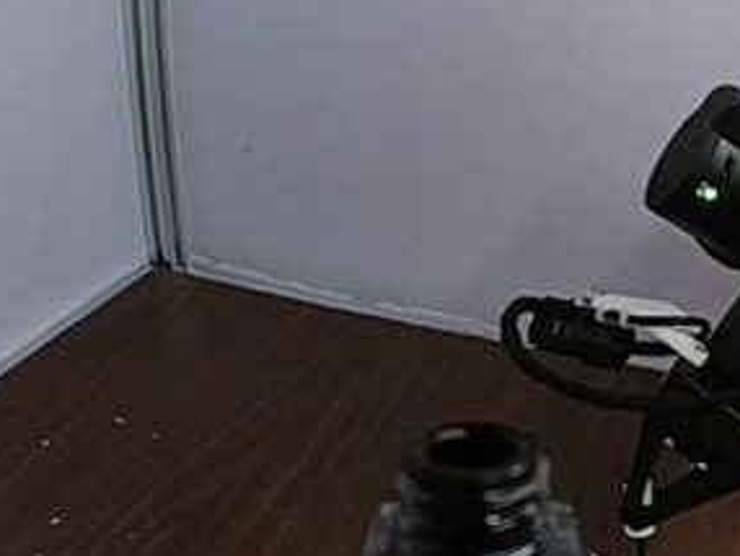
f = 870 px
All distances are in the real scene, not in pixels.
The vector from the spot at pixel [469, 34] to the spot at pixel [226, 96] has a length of 25 centimeters.
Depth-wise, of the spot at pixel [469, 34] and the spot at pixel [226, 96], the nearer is the spot at pixel [469, 34].
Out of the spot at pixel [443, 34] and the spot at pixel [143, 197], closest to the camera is the spot at pixel [443, 34].
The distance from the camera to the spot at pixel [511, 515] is 7 centimeters.
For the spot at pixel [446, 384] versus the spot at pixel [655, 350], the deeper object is the spot at pixel [446, 384].
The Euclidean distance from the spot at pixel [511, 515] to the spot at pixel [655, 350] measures 38 centimeters.
